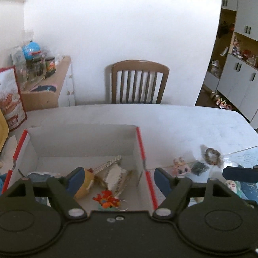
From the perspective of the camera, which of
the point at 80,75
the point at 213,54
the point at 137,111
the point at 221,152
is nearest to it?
the point at 221,152

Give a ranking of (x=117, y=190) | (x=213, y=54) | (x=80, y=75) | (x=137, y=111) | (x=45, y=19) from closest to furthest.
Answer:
1. (x=117, y=190)
2. (x=137, y=111)
3. (x=45, y=19)
4. (x=80, y=75)
5. (x=213, y=54)

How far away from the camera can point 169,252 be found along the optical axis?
0.120 ft

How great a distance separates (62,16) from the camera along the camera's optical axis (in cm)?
70.2

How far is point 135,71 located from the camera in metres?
1.044

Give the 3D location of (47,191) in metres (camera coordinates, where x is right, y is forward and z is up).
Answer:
(-0.052, 0.078, -0.039)

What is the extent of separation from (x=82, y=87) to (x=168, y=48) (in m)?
0.759

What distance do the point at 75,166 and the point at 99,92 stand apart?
921 millimetres

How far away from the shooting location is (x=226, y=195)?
0.069 meters

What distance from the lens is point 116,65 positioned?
3.035 feet

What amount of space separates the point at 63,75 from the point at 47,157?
1.748ft

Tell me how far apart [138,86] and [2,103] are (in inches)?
38.27

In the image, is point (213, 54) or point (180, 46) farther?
point (213, 54)

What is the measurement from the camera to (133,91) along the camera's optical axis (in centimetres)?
114.1

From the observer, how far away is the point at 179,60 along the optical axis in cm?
112.8

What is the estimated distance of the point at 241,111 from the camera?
1829mm

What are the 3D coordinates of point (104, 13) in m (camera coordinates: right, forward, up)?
(-0.153, 0.766, 0.784)

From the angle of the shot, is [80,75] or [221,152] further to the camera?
[80,75]

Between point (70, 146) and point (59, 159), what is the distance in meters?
0.055

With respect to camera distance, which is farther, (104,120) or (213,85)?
(213,85)

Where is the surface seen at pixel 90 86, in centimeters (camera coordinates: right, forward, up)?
(-30.3, 111.2, 34.3)

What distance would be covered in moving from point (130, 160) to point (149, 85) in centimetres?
89.3

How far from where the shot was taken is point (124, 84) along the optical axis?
1069 millimetres
